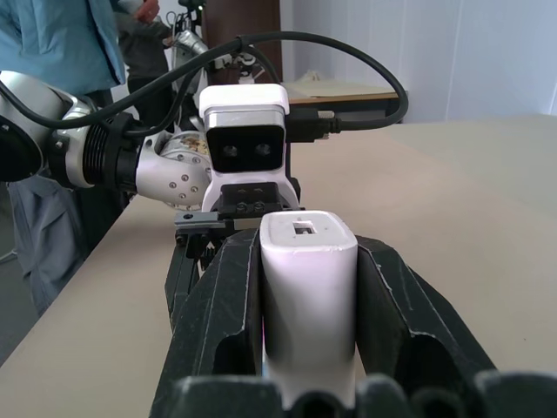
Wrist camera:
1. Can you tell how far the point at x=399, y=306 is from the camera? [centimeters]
From the lens, the point at x=399, y=306 is about 6.1 cm away.
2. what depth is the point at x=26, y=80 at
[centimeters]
The distance from the camera to the point at x=26, y=80 is 25.1 cm.
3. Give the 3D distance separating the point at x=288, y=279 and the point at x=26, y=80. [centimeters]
The point at x=288, y=279 and the point at x=26, y=80 sit about 27.9 cm from each other.
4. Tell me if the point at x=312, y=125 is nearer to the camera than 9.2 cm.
no
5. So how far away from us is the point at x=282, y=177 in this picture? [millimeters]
The range from the camera to the point at x=282, y=177 is 199 mm.
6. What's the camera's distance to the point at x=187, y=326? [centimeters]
The camera sees the point at x=187, y=326 at a depth of 5.8 cm.
